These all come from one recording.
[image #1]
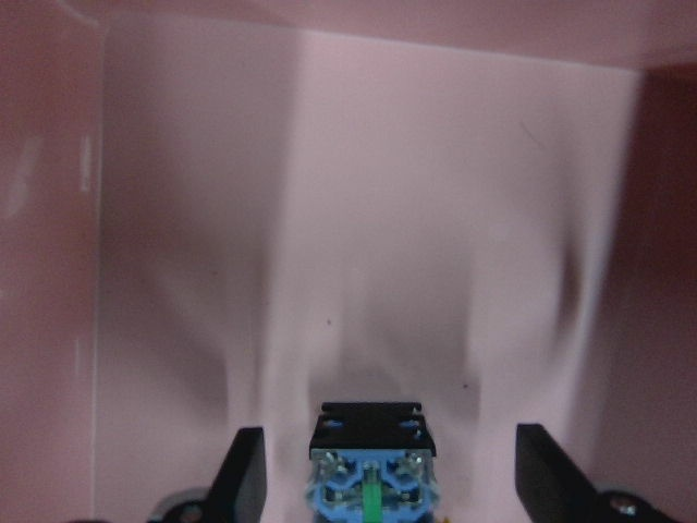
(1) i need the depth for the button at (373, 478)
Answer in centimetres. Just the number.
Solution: 13.8
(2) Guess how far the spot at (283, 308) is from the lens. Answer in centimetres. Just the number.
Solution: 15.8
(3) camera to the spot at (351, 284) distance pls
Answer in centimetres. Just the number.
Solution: 15.6
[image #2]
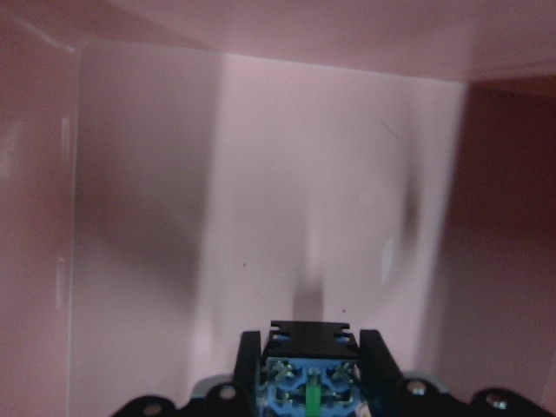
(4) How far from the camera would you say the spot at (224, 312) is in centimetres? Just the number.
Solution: 19.5
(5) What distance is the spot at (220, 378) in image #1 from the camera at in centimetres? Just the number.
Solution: 16.3
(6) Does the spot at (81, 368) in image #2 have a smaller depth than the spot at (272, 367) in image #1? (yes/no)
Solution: No
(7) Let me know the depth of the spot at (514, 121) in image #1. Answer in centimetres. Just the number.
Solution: 14.5
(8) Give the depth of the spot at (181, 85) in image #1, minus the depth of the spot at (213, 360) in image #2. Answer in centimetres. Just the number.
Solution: -5.2
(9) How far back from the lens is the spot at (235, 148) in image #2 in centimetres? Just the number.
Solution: 18.3
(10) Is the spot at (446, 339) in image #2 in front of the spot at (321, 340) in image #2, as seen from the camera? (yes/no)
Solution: No
